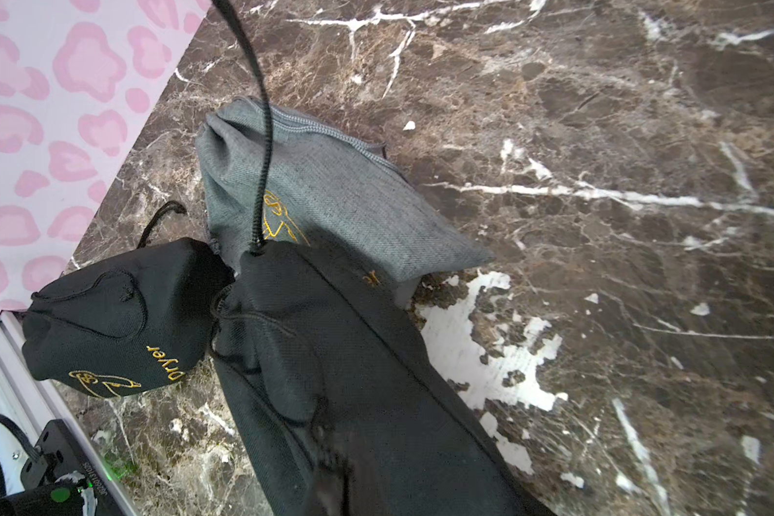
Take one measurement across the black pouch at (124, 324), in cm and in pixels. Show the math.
True size ≈ 19.6 cm
Edges: (41, 379), (221, 260)
Apparent size = sqrt((221 - 41)^2 + (379 - 260)^2) = 216 px
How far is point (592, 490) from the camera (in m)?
0.192
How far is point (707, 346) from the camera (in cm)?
18.8
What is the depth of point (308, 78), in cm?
35.9
